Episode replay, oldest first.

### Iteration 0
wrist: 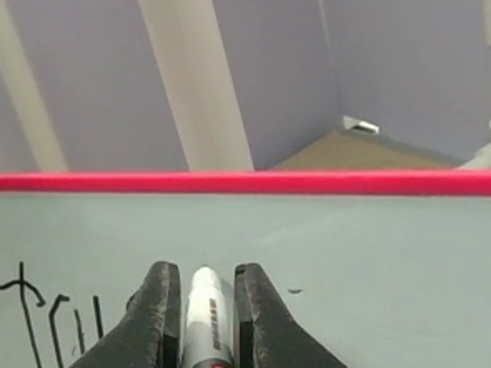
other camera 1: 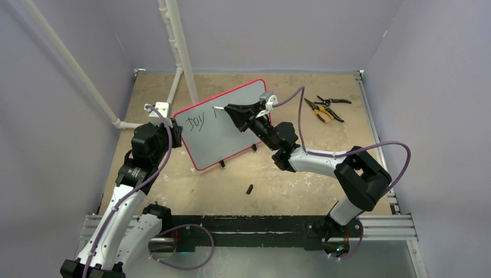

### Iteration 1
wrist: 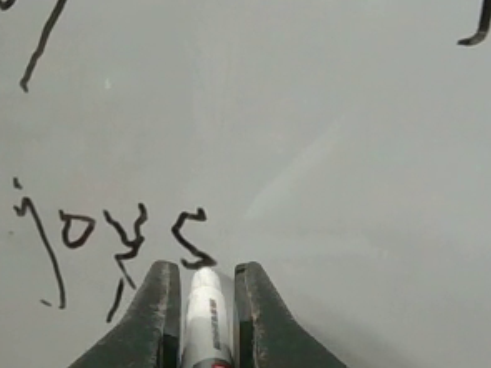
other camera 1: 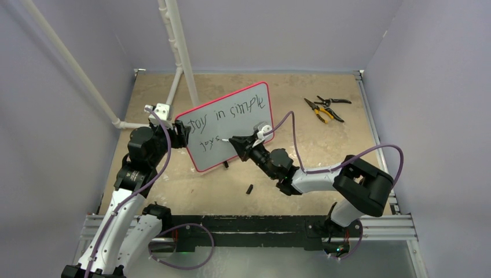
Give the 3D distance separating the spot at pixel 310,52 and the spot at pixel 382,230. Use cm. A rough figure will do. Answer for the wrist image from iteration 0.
It's about 66 centimeters.
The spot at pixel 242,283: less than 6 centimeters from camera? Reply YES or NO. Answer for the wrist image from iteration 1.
NO
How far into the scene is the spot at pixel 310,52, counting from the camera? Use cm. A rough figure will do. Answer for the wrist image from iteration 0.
84 centimeters or so.
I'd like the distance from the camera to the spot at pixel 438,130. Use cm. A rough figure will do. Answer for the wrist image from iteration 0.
Close to 77 centimeters.
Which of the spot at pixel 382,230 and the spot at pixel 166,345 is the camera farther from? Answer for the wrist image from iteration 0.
I think the spot at pixel 382,230.
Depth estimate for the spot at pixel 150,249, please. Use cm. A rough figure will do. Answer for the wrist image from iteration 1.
It's 23 centimeters away.
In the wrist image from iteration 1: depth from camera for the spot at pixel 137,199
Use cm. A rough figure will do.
I'd say 22 centimeters.
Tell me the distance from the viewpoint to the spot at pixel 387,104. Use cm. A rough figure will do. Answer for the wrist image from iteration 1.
Depth: 18 centimeters.
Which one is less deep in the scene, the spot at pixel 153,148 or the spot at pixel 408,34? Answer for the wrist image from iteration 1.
The spot at pixel 408,34 is closest.
